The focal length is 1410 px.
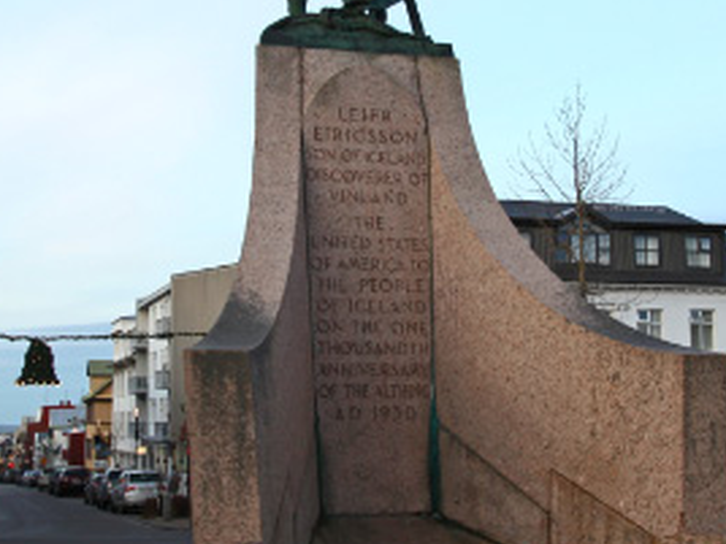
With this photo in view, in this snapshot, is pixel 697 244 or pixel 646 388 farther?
pixel 697 244

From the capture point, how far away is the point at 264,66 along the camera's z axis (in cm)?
912

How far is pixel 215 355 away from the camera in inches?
243

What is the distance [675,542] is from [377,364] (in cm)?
244

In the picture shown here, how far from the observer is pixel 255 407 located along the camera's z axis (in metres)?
6.31

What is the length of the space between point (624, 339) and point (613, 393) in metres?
0.31

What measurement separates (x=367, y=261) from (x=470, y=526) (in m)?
1.76

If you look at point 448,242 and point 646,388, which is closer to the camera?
point 646,388

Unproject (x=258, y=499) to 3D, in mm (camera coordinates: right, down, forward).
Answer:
(-459, 999, 6276)

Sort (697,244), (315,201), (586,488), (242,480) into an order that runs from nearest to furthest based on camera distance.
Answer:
(242,480), (586,488), (315,201), (697,244)

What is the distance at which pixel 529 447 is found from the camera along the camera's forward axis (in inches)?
312

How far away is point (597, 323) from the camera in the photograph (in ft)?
25.8

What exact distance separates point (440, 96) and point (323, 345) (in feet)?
6.20

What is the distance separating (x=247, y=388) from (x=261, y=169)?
279 centimetres

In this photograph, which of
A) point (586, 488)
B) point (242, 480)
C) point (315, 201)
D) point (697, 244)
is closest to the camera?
point (242, 480)

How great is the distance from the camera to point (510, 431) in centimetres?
804

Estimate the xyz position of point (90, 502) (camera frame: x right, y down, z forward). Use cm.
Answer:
(-1038, 875, 5434)

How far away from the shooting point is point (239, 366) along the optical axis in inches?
244

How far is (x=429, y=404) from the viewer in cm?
871

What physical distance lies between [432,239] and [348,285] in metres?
0.63

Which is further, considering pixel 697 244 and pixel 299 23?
pixel 697 244

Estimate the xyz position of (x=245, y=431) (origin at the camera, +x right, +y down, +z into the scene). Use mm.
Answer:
(-519, 702, 6266)

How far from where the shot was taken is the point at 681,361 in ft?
22.5
